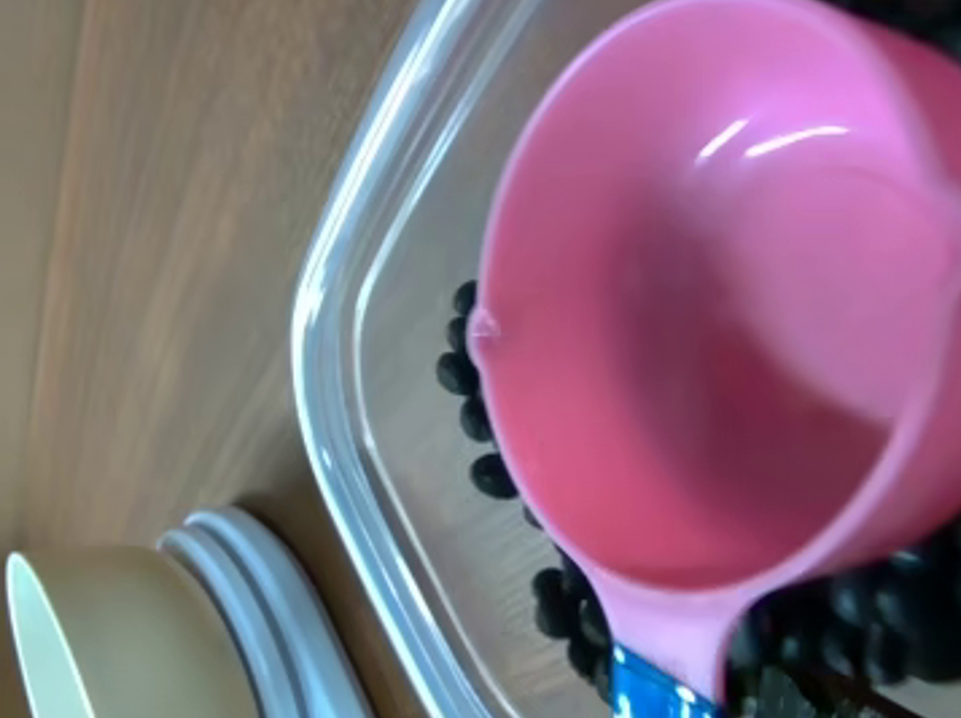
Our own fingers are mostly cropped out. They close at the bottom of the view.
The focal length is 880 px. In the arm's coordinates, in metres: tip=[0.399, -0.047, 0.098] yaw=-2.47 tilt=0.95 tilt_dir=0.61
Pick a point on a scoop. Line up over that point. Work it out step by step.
Scoop: at (768, 321)
Going straight down, the gripper lands at: (661, 553)
Offset right in the image ≈ -0.003 m
Offset up in the image ≈ 0.029 m
Image right, in the arm's axes = (cos(yaw), sin(yaw)) = (cos(-2.47), sin(-2.47)) = (-0.783, -0.622)
Image up, in the arm's axes = (-sin(yaw), cos(yaw)) = (0.622, -0.783)
Move = offset right * image right + offset up * image up = -0.003 * (-0.783, -0.622) + 0.029 * (0.622, -0.783) = (0.020, -0.021) m
New position = tip + move = (0.399, -0.047) + (0.020, -0.021) = (0.419, -0.068) m
Length of the move = sqrt(0.020^2 + (-0.021)^2) = 0.029 m
Lined up before moving (within 0.02 m)? 0.029 >= 0.02, so no
